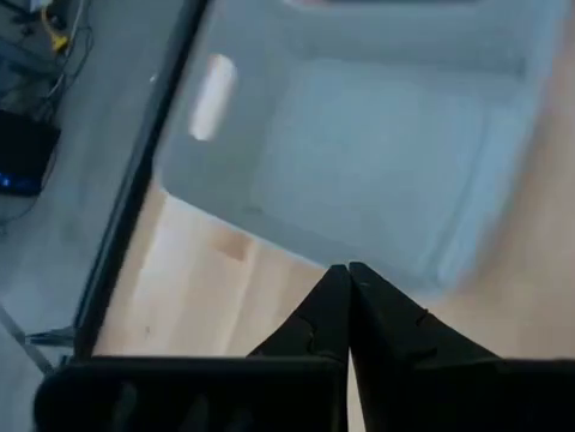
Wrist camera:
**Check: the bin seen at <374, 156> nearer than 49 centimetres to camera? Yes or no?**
Yes.

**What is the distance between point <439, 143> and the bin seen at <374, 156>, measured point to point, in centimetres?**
4.1

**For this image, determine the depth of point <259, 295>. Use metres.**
0.285

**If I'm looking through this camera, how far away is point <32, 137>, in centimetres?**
239.5

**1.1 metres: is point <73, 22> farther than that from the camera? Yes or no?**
Yes.

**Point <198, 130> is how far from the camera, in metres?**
0.270

